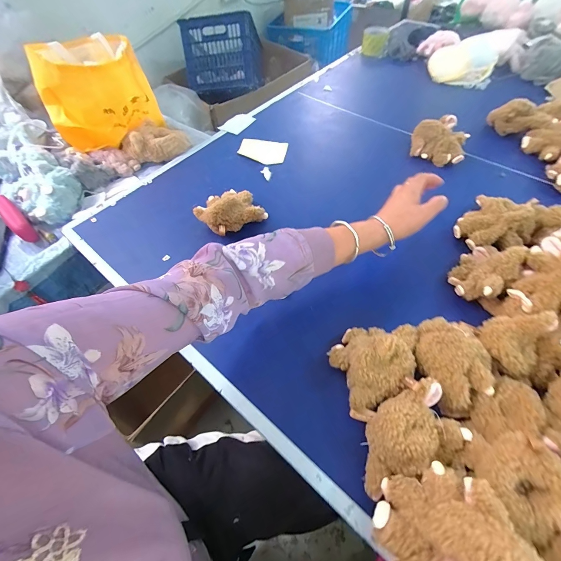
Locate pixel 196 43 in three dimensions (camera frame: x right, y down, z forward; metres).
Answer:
(-0.372, -1.048, 1.251)

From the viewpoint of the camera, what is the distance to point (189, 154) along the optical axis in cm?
71.1

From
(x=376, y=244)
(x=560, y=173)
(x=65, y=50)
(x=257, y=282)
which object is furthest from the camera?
(x=65, y=50)

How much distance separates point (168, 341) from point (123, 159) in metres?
0.627

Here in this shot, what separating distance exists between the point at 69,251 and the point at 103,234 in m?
0.071

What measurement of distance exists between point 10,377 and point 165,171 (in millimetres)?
610

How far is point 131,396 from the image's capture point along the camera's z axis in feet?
2.050

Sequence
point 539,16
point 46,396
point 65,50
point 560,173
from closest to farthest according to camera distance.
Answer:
1. point 46,396
2. point 560,173
3. point 65,50
4. point 539,16

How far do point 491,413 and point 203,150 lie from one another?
763 mm

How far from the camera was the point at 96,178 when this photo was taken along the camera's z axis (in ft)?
2.168

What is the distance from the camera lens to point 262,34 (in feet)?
6.074

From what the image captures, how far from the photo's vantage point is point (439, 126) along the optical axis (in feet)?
2.102

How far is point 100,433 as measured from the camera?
0.221 metres

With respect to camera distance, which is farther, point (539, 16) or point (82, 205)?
point (539, 16)

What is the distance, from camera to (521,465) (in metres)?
0.275

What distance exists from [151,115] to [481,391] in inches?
35.32

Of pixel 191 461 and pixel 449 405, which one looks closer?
pixel 449 405

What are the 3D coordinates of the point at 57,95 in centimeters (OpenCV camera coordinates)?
(-48.2, -40.0, 61.2)

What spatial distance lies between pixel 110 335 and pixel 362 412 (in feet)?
0.950

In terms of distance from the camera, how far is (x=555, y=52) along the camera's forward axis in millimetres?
770

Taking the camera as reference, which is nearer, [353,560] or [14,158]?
[14,158]

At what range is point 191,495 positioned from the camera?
1.387ft

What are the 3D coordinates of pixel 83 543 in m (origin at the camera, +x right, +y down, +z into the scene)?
(-0.123, 0.164, 0.176)
